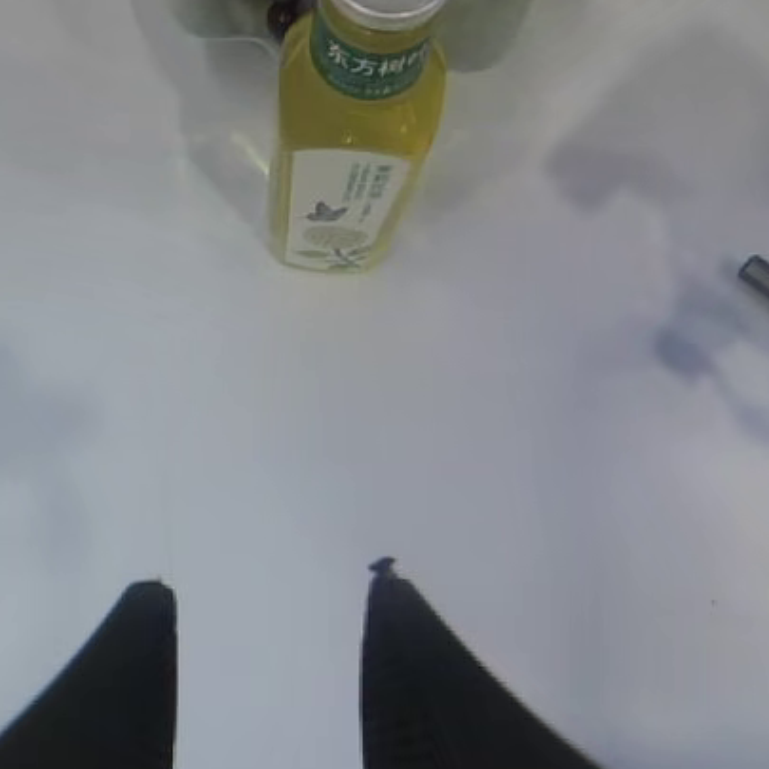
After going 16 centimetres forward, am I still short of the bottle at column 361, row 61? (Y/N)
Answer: Y.
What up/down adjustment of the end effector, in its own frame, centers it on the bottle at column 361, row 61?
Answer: Up by 6.7 centimetres.
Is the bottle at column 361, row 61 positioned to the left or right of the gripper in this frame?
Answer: Right.
